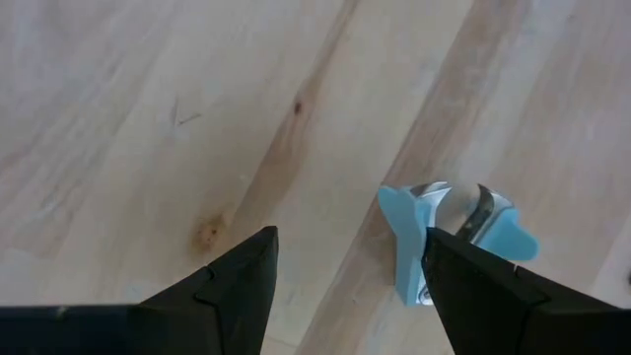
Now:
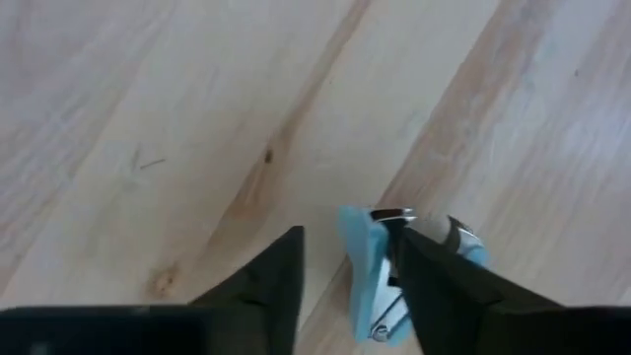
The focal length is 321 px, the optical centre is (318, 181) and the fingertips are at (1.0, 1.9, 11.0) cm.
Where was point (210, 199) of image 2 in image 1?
[245, 151]
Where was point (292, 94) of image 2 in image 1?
[315, 48]
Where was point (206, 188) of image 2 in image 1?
[241, 141]
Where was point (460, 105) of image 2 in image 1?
[467, 54]
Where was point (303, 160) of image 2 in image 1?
[329, 109]
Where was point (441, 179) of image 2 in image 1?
[455, 123]
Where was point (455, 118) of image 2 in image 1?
[464, 66]
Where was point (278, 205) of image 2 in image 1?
[309, 156]
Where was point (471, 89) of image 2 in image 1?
[476, 39]
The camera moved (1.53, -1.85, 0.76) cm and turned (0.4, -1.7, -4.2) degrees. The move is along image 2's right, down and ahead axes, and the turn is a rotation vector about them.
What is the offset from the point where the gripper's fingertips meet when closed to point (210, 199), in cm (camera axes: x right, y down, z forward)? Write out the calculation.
Match in image 1: (245, 151)
Lens distortion: small
Corrected for the turn = (245, 151) rotated by (-0.4, 1.7, 4.2) degrees = (257, 149)
Shift in y = 149 - 199 = -50 px
Pixels from centre = 149 - 181 = -32 px
Depth = (focal length × move down - pixels from centre × move ahead) / shift = (321 × (-1.85) - (-32) × 0.76) / (-50) = (-593.85 - (-24.32)) / (-50) = -569.53 / (-50) = 11.4 cm
Right of the camera = (x - centre x) × depth / focal length = (210 - 318) × 11.4 / 321 = -3.8 cm
Down from the camera = (y - centre y) × depth / focal length = (199 - 181) × 11.4 / 321 = 0.6 cm
From the fingertips = (right, down, depth) - fingertips = (-3.8, 0.6, 11.4) - (1.0, 1.9, 11.0) = (-4.8, -1.3, 0.4) cm
Would the fingertips close on that exact spot? maybe
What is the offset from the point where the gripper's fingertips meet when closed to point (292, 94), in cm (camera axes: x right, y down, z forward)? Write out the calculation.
Match in image 1: (315, 48)
Lens distortion: small
Corrected for the turn = (315, 48) rotated by (-0.4, 1.7, 4.2) degrees = (334, 51)
Shift in y = 51 - 94 = -43 px
Pixels from centre = 51 - 181 = -130 px
Depth = (focal length × move down - pixels from centre × move ahead) / shift = (321 × (-1.85) - (-130) × 0.76) / (-43) = (-593.85 - (-98.8)) / (-43) = -495.05 / (-43) = 11.5 cm
Right of the camera = (x - centre x) × depth / focal length = (292 - 318) × 11.5 / 321 = -0.9 cm
Down from the camera = (y - centre y) × depth / focal length = (94 - 181) × 11.5 / 321 = -3.1 cm
From the fingertips = (right, down, depth) - fingertips = (-0.9, -3.1, 11.5) - (1.0, 1.9, 11.0) = (-1.9, -5.0, 0.5) cm
Would the fingertips close on that exact spot? no
